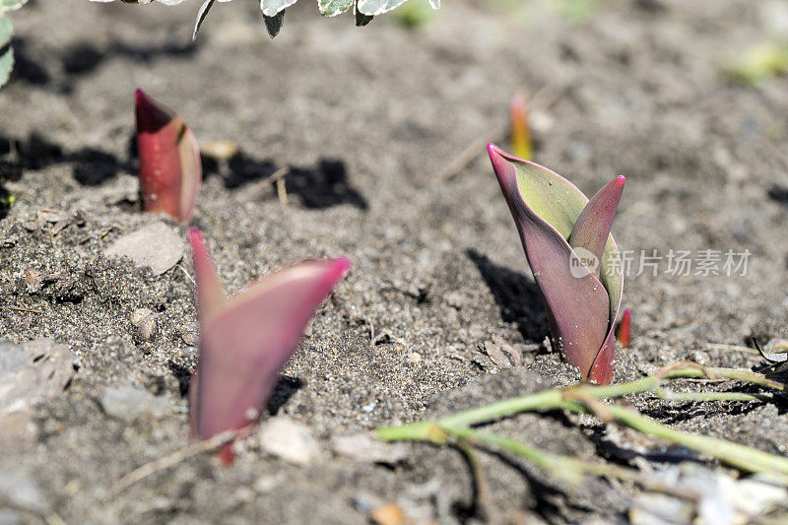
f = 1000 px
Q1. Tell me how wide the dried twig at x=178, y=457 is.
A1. 0.3 cm.

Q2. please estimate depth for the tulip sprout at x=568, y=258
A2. 30.0 cm.

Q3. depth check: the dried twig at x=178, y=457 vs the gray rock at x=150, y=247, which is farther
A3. The gray rock.

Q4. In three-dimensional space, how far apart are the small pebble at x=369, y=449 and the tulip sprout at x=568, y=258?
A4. 8.2 cm.

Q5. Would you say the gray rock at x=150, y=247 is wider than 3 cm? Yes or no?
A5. No.

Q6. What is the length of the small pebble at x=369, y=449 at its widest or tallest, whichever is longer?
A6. 2.1 cm.

